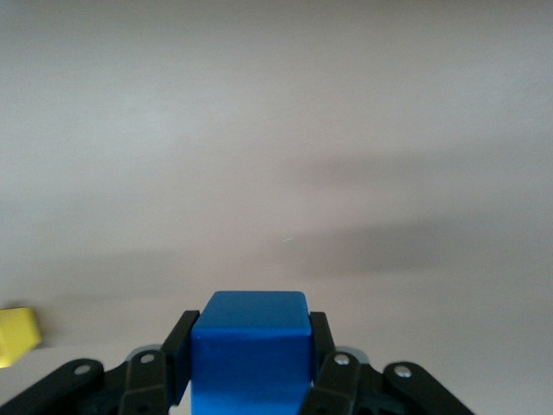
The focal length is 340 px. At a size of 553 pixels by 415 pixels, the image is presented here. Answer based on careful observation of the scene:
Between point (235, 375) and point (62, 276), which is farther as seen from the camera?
point (62, 276)

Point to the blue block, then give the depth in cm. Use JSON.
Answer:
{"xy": [251, 332], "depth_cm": 13.2}

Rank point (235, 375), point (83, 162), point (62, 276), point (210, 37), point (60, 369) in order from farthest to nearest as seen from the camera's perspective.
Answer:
point (62, 276), point (83, 162), point (210, 37), point (235, 375), point (60, 369)

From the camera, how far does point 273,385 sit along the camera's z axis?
13.3 cm

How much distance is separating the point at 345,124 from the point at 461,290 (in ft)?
0.79

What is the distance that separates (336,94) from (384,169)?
0.10 metres

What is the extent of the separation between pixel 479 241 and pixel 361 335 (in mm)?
176

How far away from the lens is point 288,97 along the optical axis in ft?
1.15

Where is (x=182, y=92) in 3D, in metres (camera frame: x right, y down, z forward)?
(-0.101, -0.122, 0.351)

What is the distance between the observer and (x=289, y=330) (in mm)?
133

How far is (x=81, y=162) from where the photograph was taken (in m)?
0.37

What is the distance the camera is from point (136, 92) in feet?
1.15

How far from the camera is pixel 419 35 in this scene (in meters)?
0.34

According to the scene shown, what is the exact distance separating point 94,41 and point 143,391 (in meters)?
0.37

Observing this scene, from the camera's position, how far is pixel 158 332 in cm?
41.3

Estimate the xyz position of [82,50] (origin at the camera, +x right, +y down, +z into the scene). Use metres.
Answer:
(-0.203, -0.164, 0.343)

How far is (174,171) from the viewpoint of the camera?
0.37 m

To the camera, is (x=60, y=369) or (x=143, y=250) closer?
(x=60, y=369)
